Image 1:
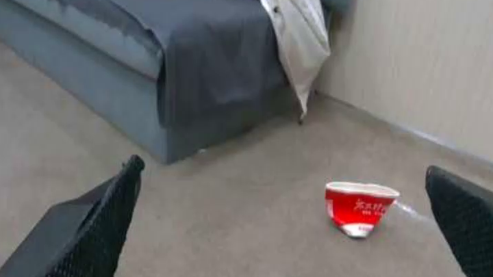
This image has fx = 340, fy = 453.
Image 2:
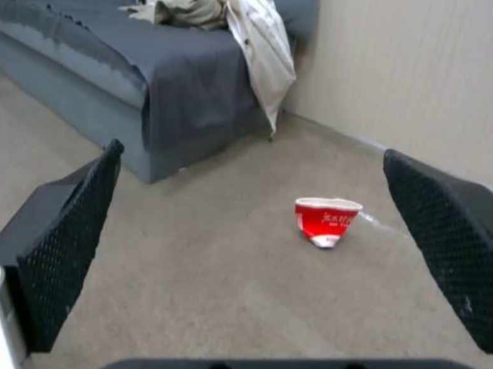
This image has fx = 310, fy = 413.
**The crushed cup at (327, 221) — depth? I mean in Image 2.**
72.8 cm

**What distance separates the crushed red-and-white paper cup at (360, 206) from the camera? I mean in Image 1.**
71.8 cm

